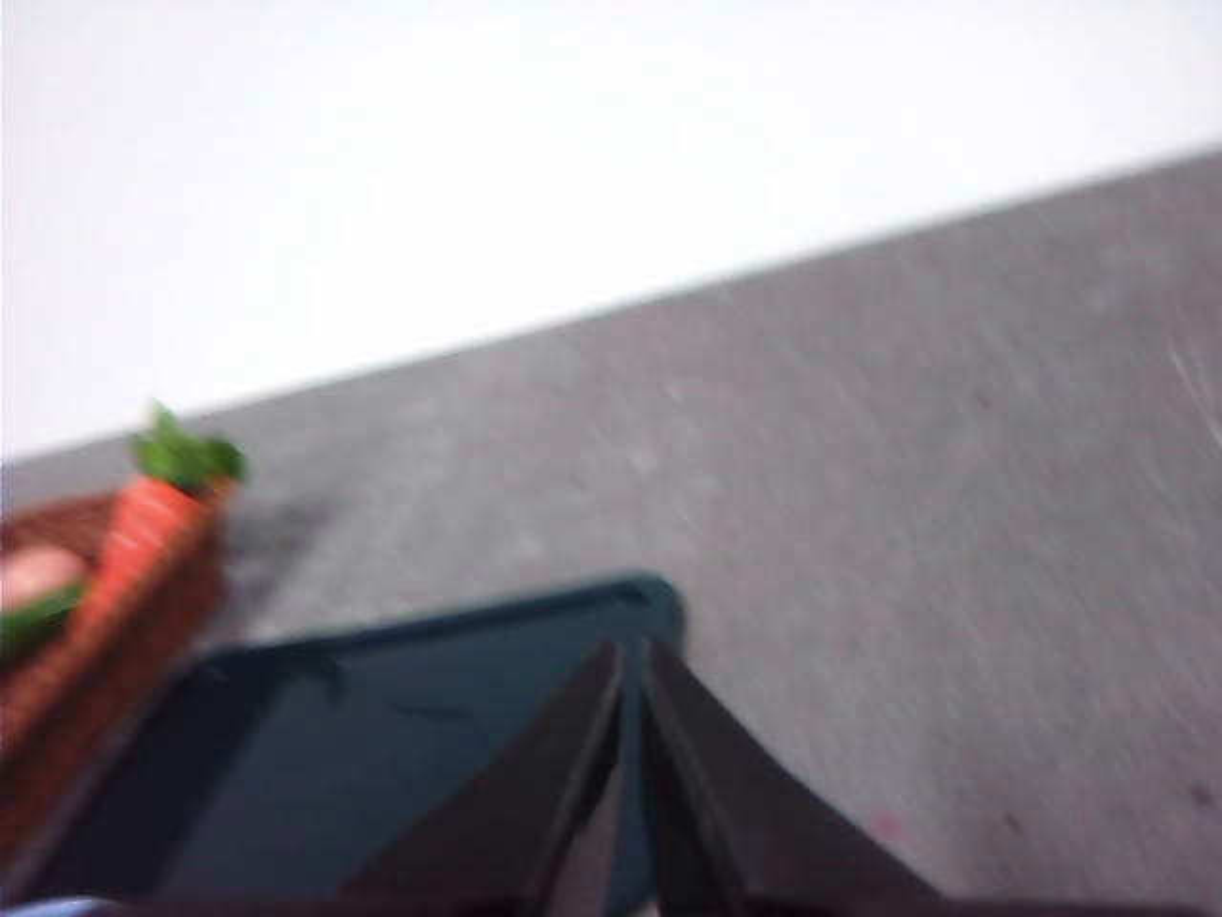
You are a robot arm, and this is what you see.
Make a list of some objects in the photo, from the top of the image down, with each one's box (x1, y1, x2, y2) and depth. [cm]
orange toy carrot: [78, 407, 244, 619], 46.9 cm
brown basket: [0, 485, 231, 867], 37.9 cm
dark blue tray: [29, 575, 682, 913], 36.4 cm
green toy vegetable: [0, 581, 84, 669], 48.1 cm

